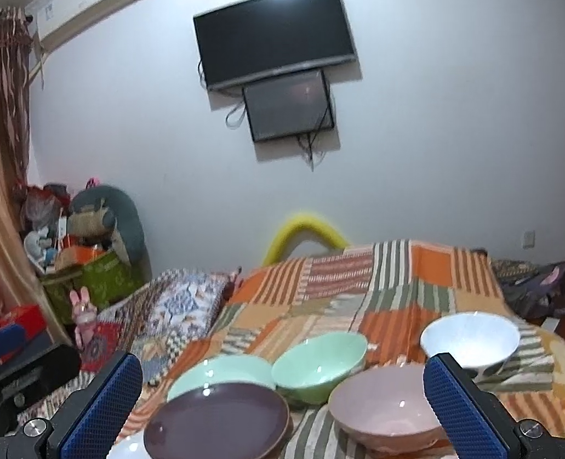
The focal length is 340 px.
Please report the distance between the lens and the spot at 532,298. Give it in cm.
It's 120.8cm away.
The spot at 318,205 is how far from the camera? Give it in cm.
It's about 168.3cm away.
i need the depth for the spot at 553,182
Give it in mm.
It's roughly 1442mm from the lens.
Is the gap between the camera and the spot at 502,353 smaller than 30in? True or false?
True
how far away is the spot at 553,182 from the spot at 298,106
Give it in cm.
Roughly 146.1cm in a straight line.
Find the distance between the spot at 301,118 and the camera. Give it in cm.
About 151.3cm from the camera.
